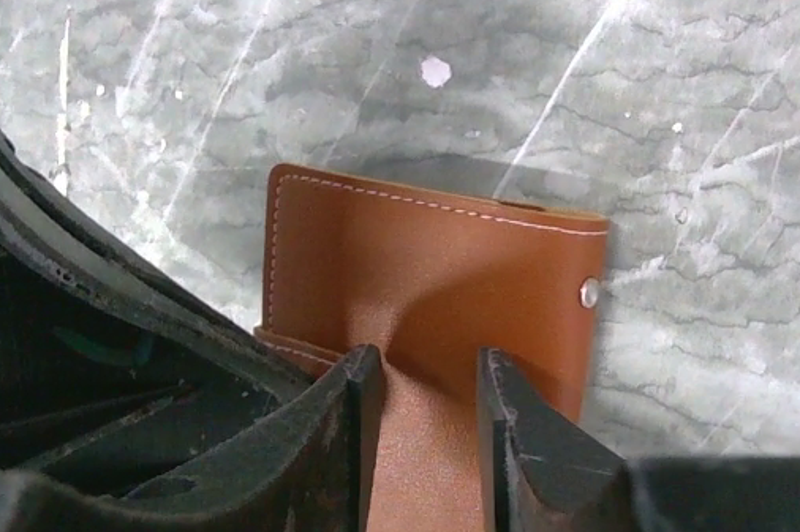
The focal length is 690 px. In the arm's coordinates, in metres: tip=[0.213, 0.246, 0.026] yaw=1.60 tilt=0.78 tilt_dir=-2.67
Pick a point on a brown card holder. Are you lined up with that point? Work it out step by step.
Brown card holder: pixel (415, 270)
Going straight down, the gripper lands at: (437, 358)
Error right in the image: about -0.005 m
Error up in the image: about 0.019 m
Image right, in the arm's axes = (cos(yaw), sin(yaw)) = (cos(1.60), sin(1.60)) = (-0.029, 1.000)
Image up, in the arm's axes = (-sin(yaw), cos(yaw)) = (-1.000, -0.029)
Move = error right * image right + error up * image up = -0.005 * (-0.029, 1.000) + 0.019 * (-1.000, -0.029) = (-0.019, -0.006) m
New position = tip + move = (0.213, 0.246) + (-0.019, -0.006) = (0.194, 0.240) m
Distance to move = sqrt((-0.019)^2 + (-0.006)^2) = 0.01992 m
Lined up (within 0.02 m)? 0.01992 < 0.02, so yes
